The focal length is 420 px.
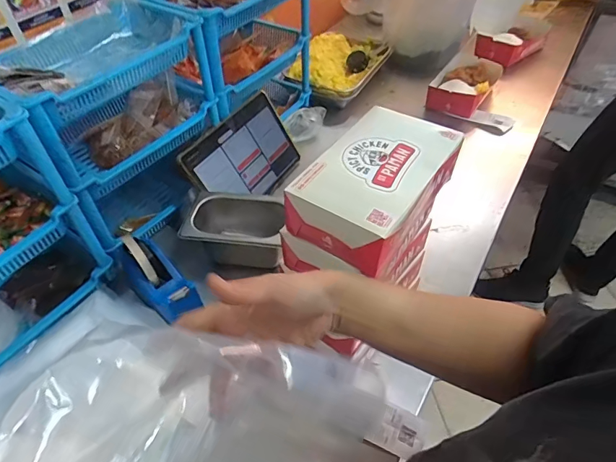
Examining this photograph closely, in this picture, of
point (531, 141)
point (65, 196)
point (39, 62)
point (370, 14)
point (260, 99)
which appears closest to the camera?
point (65, 196)

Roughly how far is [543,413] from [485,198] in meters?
0.85

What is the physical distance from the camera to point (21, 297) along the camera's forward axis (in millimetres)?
650

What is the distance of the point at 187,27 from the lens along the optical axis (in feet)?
2.12

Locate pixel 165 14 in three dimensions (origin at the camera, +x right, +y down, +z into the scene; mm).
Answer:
(-243, -367, 709)

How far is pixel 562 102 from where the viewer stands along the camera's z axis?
1843 millimetres

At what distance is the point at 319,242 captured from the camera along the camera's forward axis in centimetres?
42.5

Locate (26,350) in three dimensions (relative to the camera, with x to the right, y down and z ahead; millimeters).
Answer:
(-394, 167, 575)

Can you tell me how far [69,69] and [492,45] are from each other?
92.5 cm

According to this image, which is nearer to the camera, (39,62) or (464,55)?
(39,62)

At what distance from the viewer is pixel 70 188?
576 millimetres

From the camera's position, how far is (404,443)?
1.724ft

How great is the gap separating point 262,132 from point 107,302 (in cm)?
42.1

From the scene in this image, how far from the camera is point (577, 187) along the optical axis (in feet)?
4.05

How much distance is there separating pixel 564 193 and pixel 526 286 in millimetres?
396

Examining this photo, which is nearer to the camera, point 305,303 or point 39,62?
point 305,303

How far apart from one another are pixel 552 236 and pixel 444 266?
0.86m

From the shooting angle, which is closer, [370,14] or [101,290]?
[101,290]

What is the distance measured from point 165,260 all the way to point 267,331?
360 millimetres

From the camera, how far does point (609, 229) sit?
5.946ft

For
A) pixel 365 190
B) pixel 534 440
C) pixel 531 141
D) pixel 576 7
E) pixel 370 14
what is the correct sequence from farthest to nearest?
pixel 370 14, pixel 576 7, pixel 531 141, pixel 365 190, pixel 534 440

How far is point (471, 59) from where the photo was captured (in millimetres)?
1005

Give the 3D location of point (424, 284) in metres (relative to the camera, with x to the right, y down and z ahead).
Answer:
(0.192, 0.089, 0.704)
